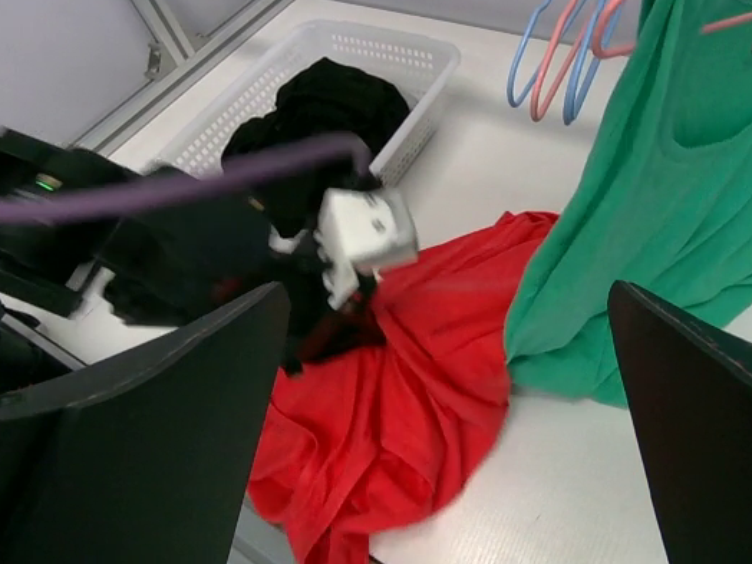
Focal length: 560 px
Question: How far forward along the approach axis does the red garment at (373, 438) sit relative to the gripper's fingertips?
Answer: 79 millimetres

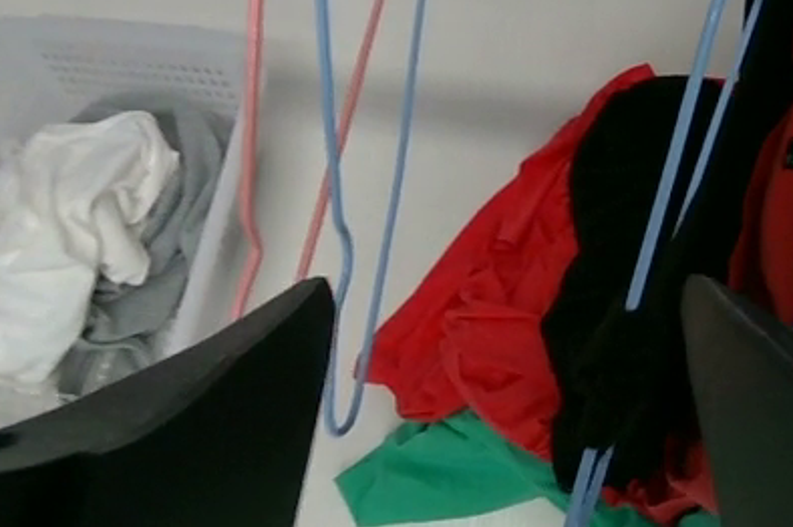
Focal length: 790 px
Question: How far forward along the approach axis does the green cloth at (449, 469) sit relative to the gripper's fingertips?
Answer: 120 millimetres

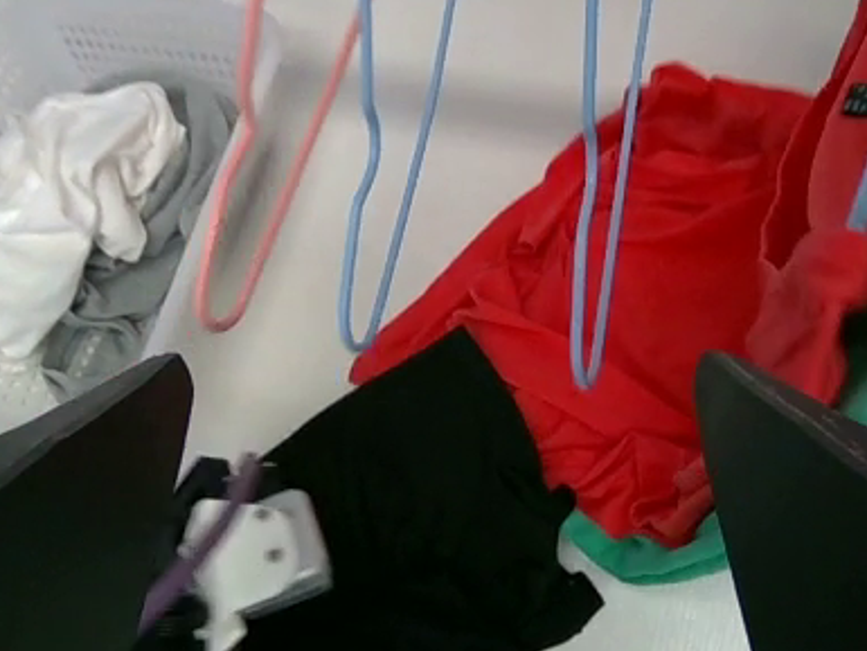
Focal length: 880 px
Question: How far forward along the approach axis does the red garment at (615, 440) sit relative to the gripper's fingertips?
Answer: 162 millimetres

